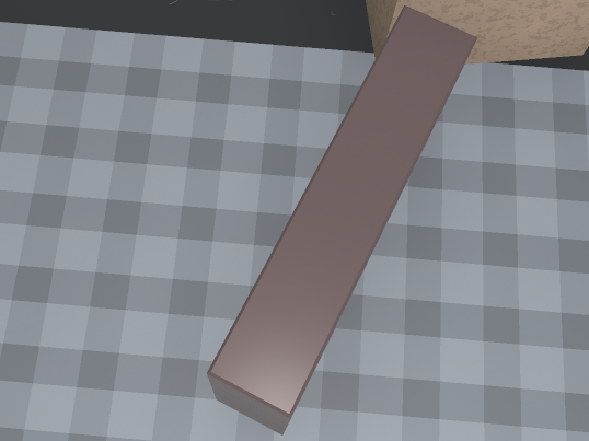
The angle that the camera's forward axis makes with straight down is 18°.
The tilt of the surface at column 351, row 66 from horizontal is 0°.
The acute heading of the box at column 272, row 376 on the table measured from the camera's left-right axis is 63°.
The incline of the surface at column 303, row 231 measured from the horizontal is 0°.
